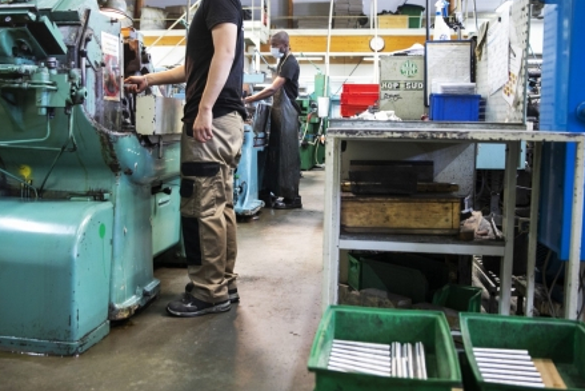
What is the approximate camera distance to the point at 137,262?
7.55 ft

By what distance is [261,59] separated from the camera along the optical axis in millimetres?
11320

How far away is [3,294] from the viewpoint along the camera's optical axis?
1852mm

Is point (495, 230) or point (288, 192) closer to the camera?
point (495, 230)

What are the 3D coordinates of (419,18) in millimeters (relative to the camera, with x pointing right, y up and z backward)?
(2359, 3322, -10576)

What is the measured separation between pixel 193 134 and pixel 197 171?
0.48ft

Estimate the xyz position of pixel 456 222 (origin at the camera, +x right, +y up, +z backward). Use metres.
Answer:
(0.56, -0.09, -1.96)

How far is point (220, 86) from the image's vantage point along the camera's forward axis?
2.11m

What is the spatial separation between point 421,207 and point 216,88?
0.86 metres

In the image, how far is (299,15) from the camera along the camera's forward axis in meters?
12.8

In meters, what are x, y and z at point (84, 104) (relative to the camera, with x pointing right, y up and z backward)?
(-0.75, 0.33, -1.97)

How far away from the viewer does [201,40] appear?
2.22 meters

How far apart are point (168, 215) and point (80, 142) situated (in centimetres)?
83

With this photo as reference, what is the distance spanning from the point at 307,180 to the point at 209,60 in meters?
5.57

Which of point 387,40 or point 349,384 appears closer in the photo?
point 349,384

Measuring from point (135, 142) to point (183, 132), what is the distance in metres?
0.20

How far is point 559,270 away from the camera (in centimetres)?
198

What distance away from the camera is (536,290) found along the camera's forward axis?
83.3 inches

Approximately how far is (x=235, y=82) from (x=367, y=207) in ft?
2.51

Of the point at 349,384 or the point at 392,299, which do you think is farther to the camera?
the point at 392,299

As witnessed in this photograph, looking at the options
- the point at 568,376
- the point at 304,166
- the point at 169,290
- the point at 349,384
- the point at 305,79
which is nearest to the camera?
the point at 349,384

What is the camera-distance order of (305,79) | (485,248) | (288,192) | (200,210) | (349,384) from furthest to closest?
(305,79) → (288,192) → (200,210) → (485,248) → (349,384)

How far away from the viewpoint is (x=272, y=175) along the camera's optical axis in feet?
16.0
